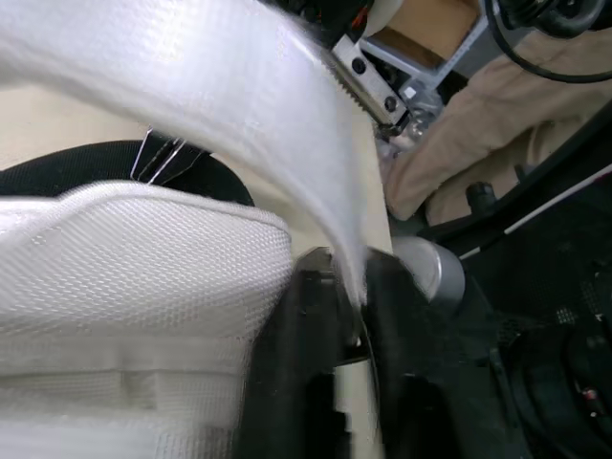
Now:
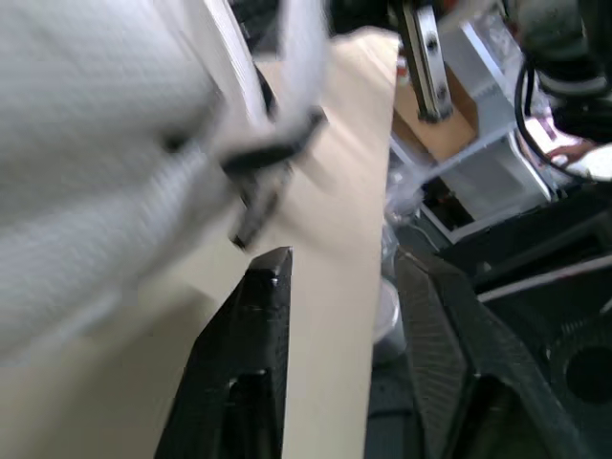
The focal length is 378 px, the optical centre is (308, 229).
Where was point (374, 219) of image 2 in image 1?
[373, 226]
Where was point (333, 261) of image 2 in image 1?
hidden
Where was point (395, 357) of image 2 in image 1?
[449, 307]
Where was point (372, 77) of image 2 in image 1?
hidden
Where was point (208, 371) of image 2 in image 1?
on the gripper
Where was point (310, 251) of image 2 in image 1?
hidden
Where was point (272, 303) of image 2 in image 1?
on the gripper
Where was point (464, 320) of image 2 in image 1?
on the gripper
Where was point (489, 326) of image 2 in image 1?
on the gripper
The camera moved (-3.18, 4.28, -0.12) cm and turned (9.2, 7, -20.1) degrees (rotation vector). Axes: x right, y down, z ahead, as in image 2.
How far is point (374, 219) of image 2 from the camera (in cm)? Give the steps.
In image 1: (373, 226)
Lens distortion: small
With the camera's turn undone = (373, 226) rotated by (-9.2, -7, 20.1) degrees = (314, 300)
Disparity in y = 300 − 219 = 81 px
Pixels from centre = 300 − 229 = 71 px
Depth = (focal length × move down − pixels from centre × move ahead) ÷ disparity = (378 × 4.28 − 71 × (-0.12)) ÷ 81 = (1617.84 − (-8.52)) ÷ 81 = 1626.36 ÷ 81 = 20.1 cm
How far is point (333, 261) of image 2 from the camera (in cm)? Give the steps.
In image 1: hidden, so can't triangulate
Estimated depth ≈ 15.9 cm
